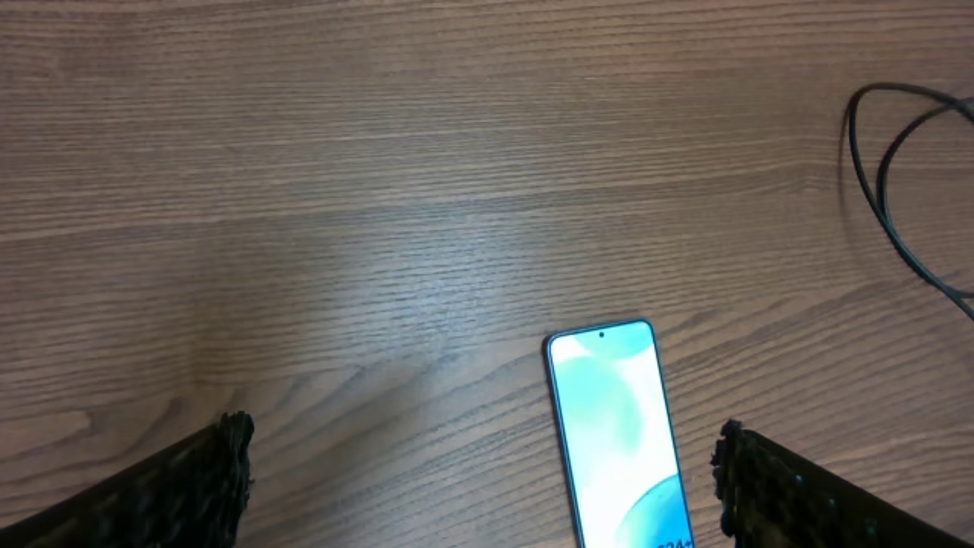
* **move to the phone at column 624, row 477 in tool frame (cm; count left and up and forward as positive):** (-8.5, -17.5, +14.9)
